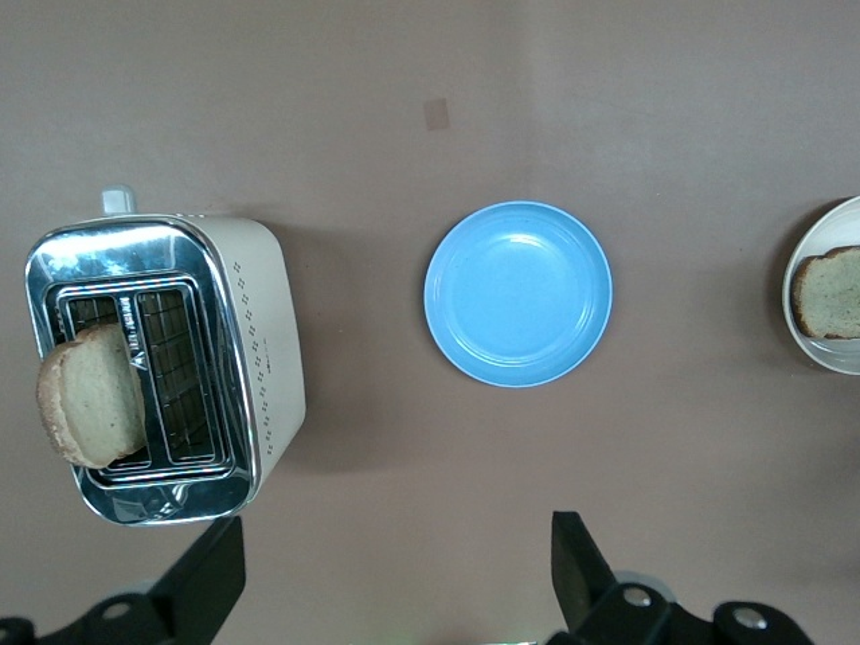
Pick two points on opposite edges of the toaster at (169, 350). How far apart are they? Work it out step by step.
Actual size: about 24.4 cm
Edges: (142, 213), (203, 519)
Size in the image = sqrt((203 - 142)^2 + (519 - 213)^2) = 312 px
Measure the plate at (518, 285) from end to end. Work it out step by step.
Actual size: about 19.9 cm
Edges: (425, 294), (612, 294)
Size in the image = 612 - 425 = 187 px
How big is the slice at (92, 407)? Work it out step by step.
Actual size: about 9.6 cm
Edges: (70, 341), (111, 462)
Size in the image = sqrt((111 - 70)^2 + (462 - 341)^2) = 128 px
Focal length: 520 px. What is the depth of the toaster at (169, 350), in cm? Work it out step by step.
Distance = focal length * actual size / size in the image = 520 * 24.4 / 312 = 40.7 cm
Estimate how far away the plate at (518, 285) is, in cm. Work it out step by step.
Distance = focal length * actual size / size in the image = 520 * 19.9 / 187 = 55.3 cm
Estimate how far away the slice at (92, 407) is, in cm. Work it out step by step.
Distance = focal length * actual size / size in the image = 520 * 9.6 / 128 = 39.0 cm
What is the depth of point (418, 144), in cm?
53.9
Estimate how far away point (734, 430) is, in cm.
60.5
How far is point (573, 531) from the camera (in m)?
0.134
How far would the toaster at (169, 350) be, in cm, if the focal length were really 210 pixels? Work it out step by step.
Distance = focal length * actual size / size in the image = 210 * 24.4 / 312 = 16.4 cm
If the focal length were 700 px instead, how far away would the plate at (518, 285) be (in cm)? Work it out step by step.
Distance = focal length * actual size / size in the image = 700 * 19.9 / 187 = 74.5 cm
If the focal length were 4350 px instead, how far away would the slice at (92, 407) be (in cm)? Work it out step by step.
Distance = focal length * actual size / size in the image = 4350 * 9.6 / 128 = 326.2 cm
